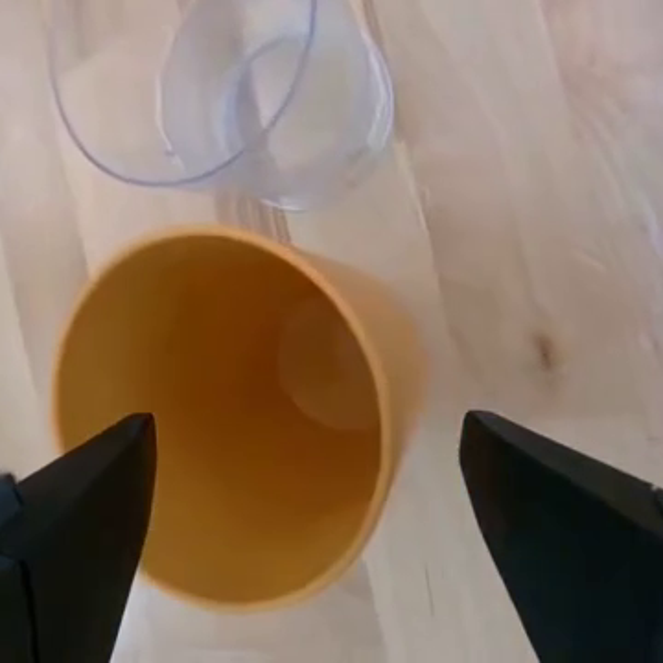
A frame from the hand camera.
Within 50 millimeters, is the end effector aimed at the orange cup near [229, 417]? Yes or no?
yes
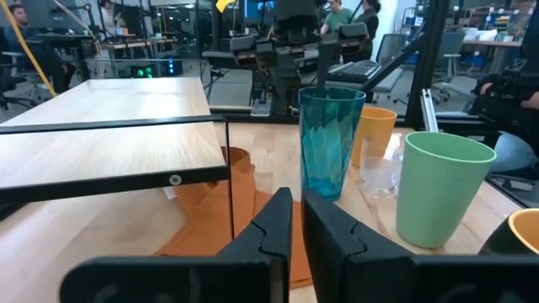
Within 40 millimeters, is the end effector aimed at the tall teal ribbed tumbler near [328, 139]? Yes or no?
no
